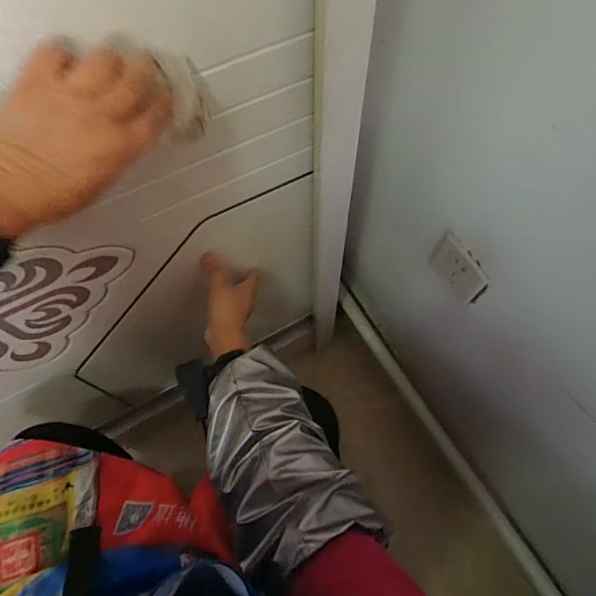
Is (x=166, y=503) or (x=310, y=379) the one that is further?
(x=310, y=379)

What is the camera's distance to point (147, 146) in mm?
308

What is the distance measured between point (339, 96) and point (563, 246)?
0.856 ft

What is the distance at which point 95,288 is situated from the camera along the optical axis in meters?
0.51

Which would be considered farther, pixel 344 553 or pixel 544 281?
pixel 544 281

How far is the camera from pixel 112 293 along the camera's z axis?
1.741 ft

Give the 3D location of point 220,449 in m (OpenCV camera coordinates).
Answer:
(-0.085, 0.166, 0.452)

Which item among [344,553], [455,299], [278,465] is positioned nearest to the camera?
[344,553]

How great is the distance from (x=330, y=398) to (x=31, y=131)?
39.43 inches

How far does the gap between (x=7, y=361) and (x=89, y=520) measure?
0.23 meters

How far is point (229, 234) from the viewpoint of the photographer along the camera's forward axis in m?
0.77

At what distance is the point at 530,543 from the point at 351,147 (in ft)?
2.71

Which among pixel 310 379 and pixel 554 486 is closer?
pixel 554 486

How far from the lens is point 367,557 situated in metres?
0.33

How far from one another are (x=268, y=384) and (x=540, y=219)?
0.34 metres

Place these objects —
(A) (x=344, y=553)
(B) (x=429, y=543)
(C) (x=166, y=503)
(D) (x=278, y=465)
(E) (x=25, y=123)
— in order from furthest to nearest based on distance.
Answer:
(B) (x=429, y=543), (C) (x=166, y=503), (D) (x=278, y=465), (A) (x=344, y=553), (E) (x=25, y=123)

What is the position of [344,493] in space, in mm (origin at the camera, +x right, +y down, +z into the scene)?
(44, 186, 393)

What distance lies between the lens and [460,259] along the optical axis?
1.908 ft

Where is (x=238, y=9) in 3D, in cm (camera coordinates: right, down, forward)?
(-4.8, -23.3, 33.4)

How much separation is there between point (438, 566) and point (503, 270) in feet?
2.68

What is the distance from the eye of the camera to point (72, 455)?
550 mm

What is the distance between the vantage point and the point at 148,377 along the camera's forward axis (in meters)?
0.81

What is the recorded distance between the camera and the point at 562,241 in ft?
1.29
